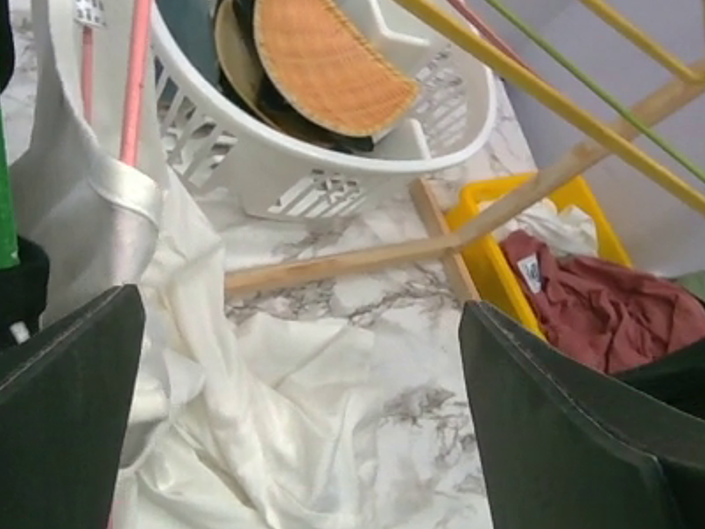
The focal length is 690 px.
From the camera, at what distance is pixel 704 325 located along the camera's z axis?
0.794m

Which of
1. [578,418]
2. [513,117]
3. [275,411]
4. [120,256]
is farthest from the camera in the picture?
[513,117]

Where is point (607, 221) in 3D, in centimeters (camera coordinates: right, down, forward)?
(34.8, -6.0, 95.2)

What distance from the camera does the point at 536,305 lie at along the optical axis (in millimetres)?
798

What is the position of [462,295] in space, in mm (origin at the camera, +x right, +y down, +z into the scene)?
(128, 35, 817)

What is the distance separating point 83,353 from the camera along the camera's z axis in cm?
11.6

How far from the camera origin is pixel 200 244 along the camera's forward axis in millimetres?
558

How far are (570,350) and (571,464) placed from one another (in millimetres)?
721

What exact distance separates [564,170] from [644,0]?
421 millimetres

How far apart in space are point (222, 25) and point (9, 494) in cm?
67.8

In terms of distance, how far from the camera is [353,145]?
726mm

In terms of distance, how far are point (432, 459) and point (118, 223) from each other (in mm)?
596

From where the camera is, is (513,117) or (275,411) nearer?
(275,411)

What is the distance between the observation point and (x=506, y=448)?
117 millimetres

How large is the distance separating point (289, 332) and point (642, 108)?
1.264 ft

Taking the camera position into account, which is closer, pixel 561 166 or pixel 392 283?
pixel 561 166

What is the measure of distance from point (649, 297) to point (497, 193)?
217 millimetres

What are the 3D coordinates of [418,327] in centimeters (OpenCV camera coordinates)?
(7.3, 6.9, 77.4)

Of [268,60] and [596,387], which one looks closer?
[596,387]

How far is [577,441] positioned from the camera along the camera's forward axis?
0.272ft

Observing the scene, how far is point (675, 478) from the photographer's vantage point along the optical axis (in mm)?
60

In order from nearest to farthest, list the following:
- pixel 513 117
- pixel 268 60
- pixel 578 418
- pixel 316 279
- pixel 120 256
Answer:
pixel 578 418
pixel 120 256
pixel 268 60
pixel 316 279
pixel 513 117

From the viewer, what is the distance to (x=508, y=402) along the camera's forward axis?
0.115m
